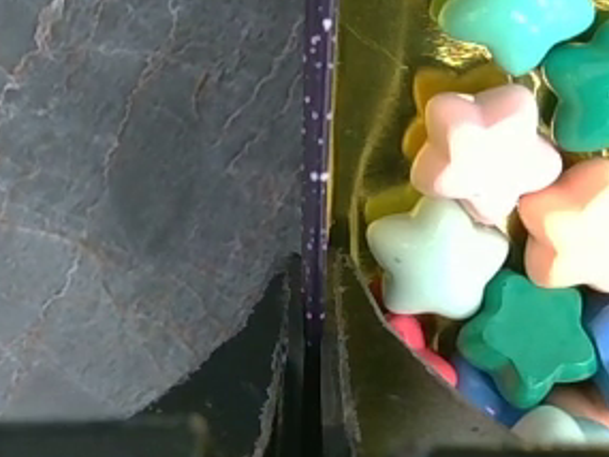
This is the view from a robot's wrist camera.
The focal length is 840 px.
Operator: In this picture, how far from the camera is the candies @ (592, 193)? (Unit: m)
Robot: About 0.135 m
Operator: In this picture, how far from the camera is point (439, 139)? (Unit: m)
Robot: About 0.134 m
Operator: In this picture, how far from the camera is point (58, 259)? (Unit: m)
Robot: About 0.169 m
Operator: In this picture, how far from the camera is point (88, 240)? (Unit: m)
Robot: About 0.168 m
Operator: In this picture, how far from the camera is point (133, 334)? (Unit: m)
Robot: About 0.173 m
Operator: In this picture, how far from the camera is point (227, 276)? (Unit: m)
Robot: About 0.169 m
